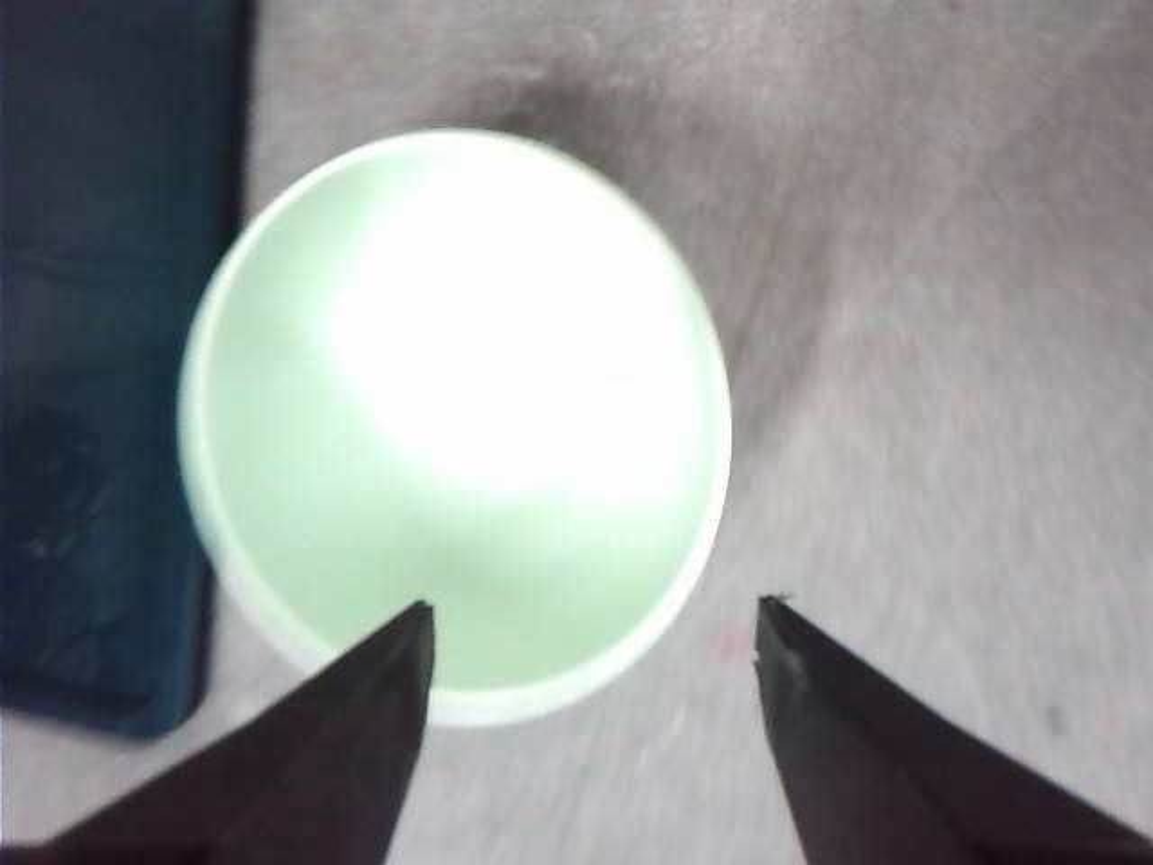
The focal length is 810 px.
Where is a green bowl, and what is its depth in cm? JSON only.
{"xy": [454, 391], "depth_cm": 25.3}
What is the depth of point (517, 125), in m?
0.237
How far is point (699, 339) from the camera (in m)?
0.186
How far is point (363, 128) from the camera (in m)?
0.246
